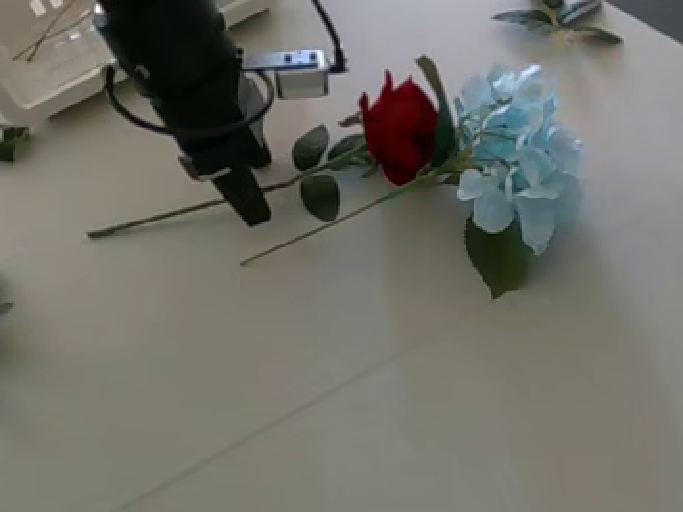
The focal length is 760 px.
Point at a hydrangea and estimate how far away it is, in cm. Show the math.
Position in the image: (511, 140)
Edges: (466, 161), (577, 159)
Size in pixels = sqrt((577 - 466)**2 + (161 - 159)**2) = 111 px
Real size ~ 8.1 cm
Distance = focal length * real size / size in pixels = 760 * 8.1 / 111 = 55.5 cm
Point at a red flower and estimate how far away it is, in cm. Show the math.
Position in the image: (401, 131)
Edges: (368, 146), (432, 104)
Size in pixels = sqrt((432 - 368)**2 + (146 - 104)**2) = 77 px
Real size ~ 6.2 cm
Distance = focal length * real size / size in pixels = 760 * 6.2 / 77 = 61.2 cm
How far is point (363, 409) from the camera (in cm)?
51.2
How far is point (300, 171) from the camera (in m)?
0.691
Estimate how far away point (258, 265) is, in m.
0.626
